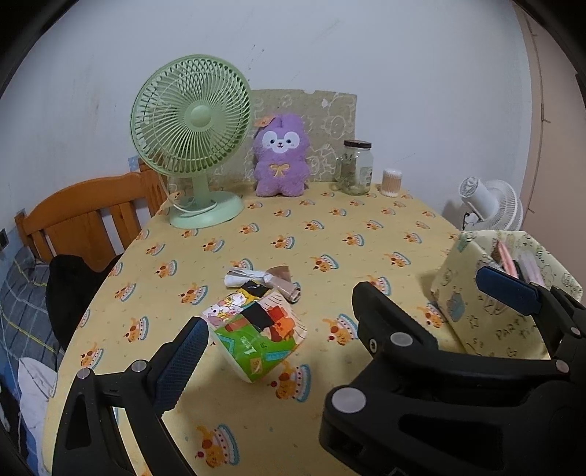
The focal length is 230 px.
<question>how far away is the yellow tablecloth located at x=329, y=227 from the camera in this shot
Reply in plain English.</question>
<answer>From where the picture was taken, the yellow tablecloth located at x=329, y=227 is about 16.2 inches away.</answer>
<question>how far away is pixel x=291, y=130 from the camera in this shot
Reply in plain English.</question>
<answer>From where the picture was taken, pixel x=291, y=130 is about 19.8 inches away.</answer>
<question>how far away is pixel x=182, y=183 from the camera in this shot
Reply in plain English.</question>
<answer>From where the picture was taken, pixel x=182, y=183 is about 23.2 inches away.</answer>
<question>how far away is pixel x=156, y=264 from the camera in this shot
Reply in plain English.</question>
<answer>From where the picture was taken, pixel x=156, y=264 is about 12.4 inches away.</answer>
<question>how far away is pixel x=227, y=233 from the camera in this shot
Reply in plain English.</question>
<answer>From where the picture was taken, pixel x=227, y=233 is about 15.5 inches away.</answer>
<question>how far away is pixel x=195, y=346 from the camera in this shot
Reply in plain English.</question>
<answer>From where the picture was taken, pixel x=195, y=346 is about 3.7 inches away.</answer>
